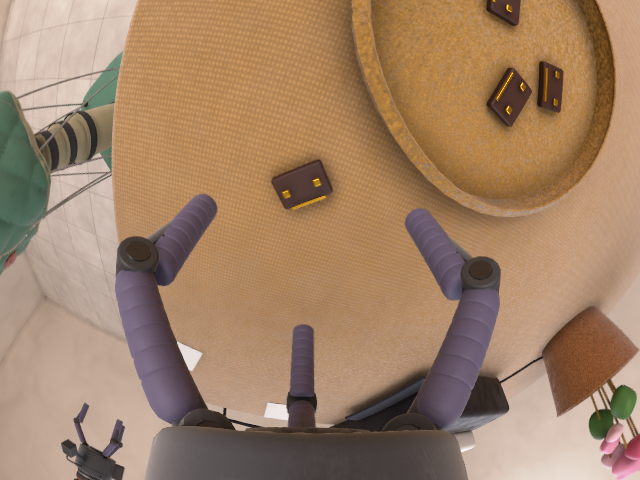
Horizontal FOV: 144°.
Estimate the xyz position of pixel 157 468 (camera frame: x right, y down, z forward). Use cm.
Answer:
(-3.0, 4.2, 2.6)

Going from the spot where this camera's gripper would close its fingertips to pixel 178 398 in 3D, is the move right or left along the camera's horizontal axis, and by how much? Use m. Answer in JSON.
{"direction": "left", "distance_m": 0.026}

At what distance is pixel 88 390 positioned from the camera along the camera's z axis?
1290 mm

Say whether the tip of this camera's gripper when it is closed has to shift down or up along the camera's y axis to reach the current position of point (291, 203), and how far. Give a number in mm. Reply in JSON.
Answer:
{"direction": "up", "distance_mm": 47}

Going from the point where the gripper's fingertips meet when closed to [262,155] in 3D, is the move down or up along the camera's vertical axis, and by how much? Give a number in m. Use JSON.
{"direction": "up", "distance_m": 0.093}

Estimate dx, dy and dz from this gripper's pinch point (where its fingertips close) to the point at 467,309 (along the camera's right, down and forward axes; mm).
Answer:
(49, 9, -66)

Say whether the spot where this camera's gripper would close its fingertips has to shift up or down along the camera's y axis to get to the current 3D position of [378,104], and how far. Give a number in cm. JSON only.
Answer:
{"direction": "up", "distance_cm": 11.5}

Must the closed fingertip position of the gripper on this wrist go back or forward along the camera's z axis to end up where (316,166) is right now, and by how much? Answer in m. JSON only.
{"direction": "forward", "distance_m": 0.102}

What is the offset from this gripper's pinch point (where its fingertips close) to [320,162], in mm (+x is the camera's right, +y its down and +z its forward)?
(6, -83, 101)

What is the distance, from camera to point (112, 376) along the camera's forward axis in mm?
1529

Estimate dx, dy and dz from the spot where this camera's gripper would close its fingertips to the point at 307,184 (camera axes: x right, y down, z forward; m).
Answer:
(-0.006, -0.064, 0.112)

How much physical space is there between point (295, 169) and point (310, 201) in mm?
35

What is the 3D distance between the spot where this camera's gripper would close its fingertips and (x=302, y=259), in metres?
0.177

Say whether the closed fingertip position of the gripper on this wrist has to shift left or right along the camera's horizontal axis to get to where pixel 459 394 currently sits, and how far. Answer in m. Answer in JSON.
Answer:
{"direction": "right", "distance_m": 0.040}

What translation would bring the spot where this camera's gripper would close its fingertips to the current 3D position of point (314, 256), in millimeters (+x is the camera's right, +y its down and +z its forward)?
(-1, 9, 174)

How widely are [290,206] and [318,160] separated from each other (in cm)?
5.5

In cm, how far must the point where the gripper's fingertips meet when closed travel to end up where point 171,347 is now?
8.5

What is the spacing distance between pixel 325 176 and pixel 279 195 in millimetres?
49

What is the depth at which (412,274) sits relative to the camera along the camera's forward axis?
12.64 inches

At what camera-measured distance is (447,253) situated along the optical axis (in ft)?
0.272
